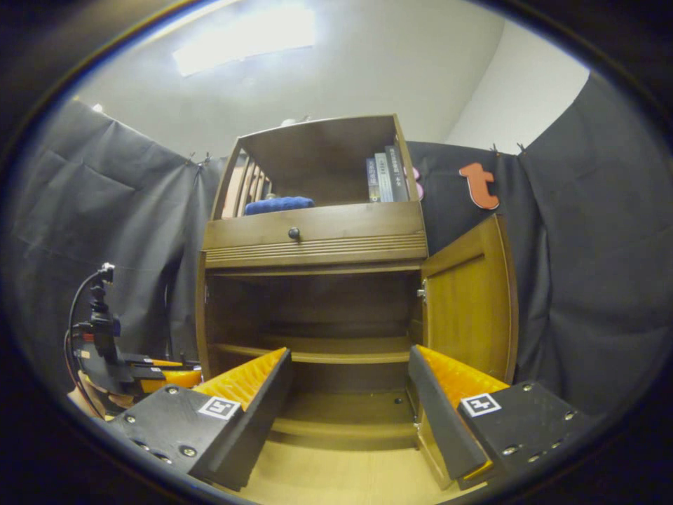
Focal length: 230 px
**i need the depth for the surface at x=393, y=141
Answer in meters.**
Estimated at 0.771 meters.

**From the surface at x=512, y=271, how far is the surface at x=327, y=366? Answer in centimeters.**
About 81.2 centimeters.

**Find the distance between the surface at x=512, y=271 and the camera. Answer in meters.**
0.160 meters.

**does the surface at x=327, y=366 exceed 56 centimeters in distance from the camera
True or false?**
True

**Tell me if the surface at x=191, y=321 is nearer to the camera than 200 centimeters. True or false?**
True

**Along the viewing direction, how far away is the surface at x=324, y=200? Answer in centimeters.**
Estimated at 102.8 centimeters.

